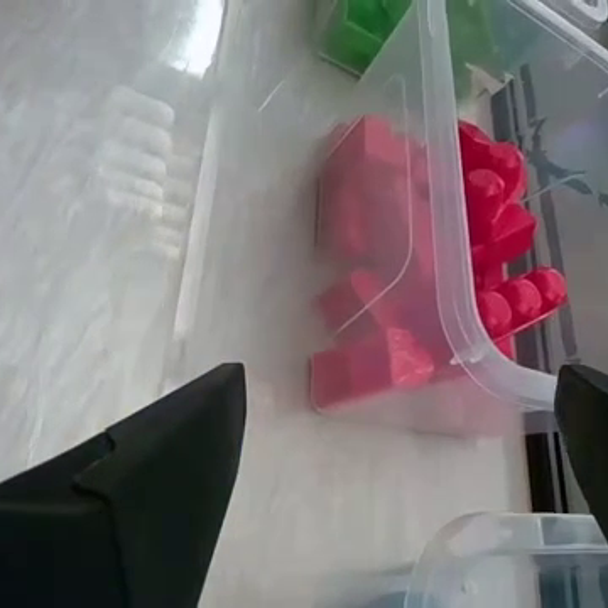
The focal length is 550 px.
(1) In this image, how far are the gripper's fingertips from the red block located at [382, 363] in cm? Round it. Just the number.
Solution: 17
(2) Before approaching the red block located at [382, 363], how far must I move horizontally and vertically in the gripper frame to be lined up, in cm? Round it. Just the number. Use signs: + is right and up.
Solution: [1, -7]
